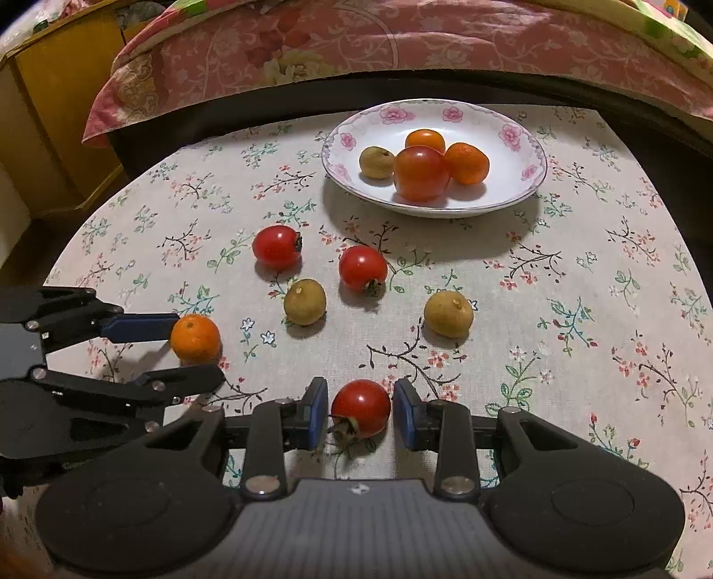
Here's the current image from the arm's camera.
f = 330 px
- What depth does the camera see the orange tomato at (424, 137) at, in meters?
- Estimated at 0.240 m.
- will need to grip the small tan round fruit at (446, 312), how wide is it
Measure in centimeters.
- Around 2.7 cm, I'd say.
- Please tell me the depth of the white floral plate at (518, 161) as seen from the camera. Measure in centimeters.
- 23.7 cm, roughly.
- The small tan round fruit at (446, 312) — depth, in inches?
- Approximately 6.7 in.
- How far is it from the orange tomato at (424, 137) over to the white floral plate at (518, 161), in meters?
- That's roughly 0.082 m.
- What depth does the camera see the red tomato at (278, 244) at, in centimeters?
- Roughly 20.9 cm.
